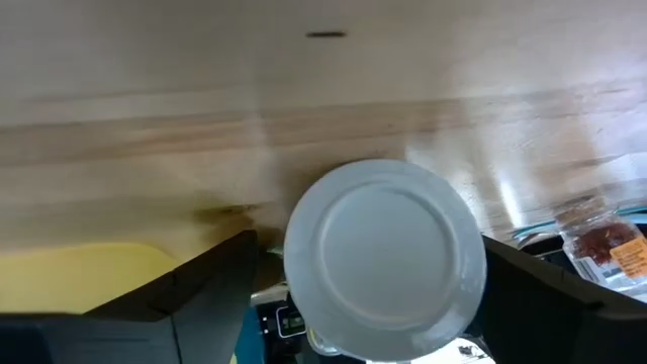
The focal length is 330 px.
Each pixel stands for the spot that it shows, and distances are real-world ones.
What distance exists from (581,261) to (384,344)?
205 millimetres

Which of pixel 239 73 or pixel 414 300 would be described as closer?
pixel 239 73

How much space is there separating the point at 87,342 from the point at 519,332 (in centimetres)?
8.4

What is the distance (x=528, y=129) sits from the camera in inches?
3.27

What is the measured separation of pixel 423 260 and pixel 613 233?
196 mm

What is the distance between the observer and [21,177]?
0.058 metres

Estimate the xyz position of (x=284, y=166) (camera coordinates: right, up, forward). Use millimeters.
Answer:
(-10, 4, 75)

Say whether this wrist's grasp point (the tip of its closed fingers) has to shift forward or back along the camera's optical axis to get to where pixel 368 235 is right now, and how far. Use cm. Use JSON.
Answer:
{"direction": "back", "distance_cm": 3.8}

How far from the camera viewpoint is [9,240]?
8.0cm

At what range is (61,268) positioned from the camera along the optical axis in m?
0.090

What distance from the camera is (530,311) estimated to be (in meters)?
0.071

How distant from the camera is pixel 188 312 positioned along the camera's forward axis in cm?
6.5

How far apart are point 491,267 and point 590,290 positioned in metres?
0.022

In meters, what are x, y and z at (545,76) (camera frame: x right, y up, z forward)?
(0.042, 0.021, 0.062)

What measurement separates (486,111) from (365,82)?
33 millimetres

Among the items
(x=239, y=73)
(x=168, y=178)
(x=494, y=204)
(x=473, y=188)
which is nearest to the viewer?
(x=239, y=73)

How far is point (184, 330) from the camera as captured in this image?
0.209 ft

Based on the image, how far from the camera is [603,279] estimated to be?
7.84 inches

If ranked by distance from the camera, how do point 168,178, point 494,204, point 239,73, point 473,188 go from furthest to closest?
point 494,204 → point 473,188 → point 168,178 → point 239,73

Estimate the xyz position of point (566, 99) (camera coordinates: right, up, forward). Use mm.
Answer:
(54, 19, 73)

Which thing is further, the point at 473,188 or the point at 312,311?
the point at 473,188

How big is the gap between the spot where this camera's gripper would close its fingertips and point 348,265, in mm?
39

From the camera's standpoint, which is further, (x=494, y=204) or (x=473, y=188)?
(x=494, y=204)

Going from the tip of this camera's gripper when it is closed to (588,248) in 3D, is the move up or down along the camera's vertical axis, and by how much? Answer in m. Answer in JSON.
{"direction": "down", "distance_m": 0.020}

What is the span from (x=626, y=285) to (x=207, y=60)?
10.06 inches

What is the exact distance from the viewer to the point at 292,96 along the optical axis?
53 mm

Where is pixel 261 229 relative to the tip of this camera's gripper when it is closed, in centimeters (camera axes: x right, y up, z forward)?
(-3.3, 0.4, 0.5)
